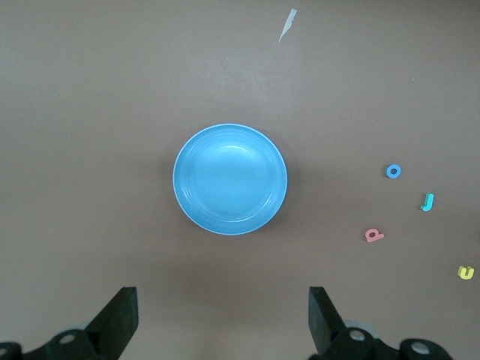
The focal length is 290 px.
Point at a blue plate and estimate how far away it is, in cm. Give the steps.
Location: (229, 170)
Endpoints: (190, 139), (270, 219)
Apparent size = sqrt((270 - 190)^2 + (219 - 139)^2) = 113 px
Actual size ≈ 19.8 cm
Depth = focal length * actual size / apparent size = 290 * 19.8 / 113 = 50.8 cm
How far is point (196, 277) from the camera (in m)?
0.575
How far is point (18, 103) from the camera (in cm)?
50.8
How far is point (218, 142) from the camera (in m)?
0.505
